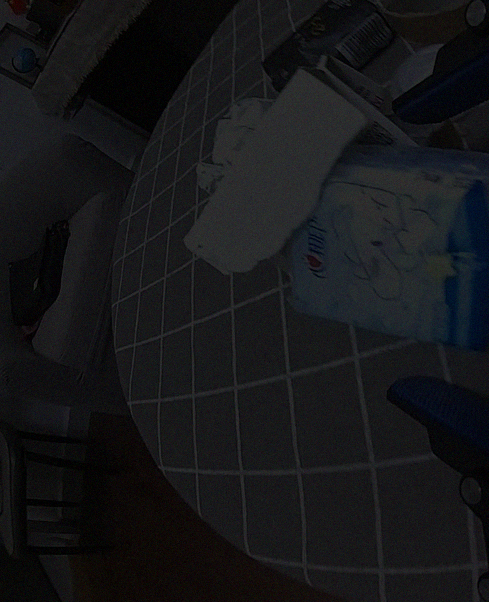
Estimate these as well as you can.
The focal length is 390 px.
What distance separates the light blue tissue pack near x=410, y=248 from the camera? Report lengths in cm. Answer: 9.4 cm, roughly.
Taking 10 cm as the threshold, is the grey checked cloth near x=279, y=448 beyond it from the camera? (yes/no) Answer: yes
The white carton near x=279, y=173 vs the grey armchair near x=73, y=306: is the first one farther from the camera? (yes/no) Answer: no
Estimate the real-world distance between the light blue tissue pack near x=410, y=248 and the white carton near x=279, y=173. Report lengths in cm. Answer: roughly 4.3 cm
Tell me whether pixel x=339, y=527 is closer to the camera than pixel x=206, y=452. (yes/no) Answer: yes
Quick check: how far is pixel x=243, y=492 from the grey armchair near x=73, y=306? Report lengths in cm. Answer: Roughly 88.0 cm in a straight line.
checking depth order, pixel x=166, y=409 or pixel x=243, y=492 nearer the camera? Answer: The closer one is pixel x=243, y=492.
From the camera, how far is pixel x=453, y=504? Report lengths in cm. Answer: The camera is 9.5 cm from pixel x=453, y=504.
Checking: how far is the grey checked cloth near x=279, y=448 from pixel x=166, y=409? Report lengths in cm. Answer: Straight line: 8.6 cm.
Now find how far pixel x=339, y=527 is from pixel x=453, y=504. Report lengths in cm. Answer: The distance is about 4.4 cm.
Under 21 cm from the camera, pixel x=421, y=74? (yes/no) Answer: yes
